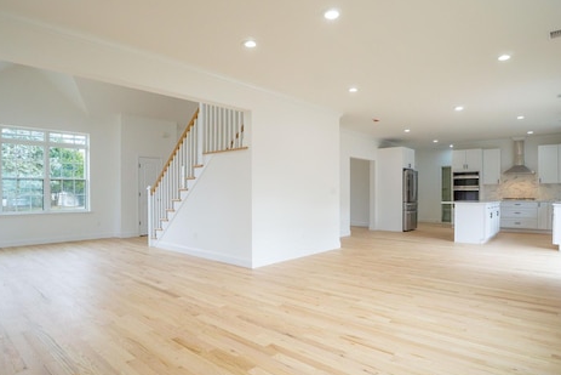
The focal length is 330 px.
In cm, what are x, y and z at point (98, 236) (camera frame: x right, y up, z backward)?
(-480, -128, -836)

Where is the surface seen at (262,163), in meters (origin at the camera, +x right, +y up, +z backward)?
(-0.31, 0.38, -5.30)

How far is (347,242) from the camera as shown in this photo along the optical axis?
8.04 meters

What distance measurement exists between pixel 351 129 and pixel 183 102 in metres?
4.65

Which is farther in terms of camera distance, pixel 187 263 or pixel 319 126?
pixel 319 126

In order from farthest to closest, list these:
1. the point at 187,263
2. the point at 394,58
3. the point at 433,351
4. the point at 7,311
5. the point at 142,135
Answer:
the point at 142,135, the point at 187,263, the point at 394,58, the point at 7,311, the point at 433,351

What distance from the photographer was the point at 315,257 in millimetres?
6019

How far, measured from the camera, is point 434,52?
407 cm

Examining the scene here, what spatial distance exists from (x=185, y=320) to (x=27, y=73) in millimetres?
7541

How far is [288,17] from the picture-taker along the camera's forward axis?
123 inches

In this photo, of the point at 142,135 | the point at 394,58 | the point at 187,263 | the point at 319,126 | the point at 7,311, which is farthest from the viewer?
the point at 142,135

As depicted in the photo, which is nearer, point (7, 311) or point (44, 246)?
point (7, 311)

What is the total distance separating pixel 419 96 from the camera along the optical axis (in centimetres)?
595

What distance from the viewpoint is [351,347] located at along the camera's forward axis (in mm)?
2548

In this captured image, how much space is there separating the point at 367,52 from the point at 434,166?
33.0 feet

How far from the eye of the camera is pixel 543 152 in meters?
9.79

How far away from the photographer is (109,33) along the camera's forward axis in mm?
3255

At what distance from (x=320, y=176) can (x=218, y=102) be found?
2.67 metres

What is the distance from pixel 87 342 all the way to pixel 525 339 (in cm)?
347

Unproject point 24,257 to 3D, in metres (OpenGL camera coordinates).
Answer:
(-4.68, -1.28, -5.69)

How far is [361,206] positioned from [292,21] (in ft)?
29.8

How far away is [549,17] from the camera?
3.33 meters

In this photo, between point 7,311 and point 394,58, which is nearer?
point 7,311
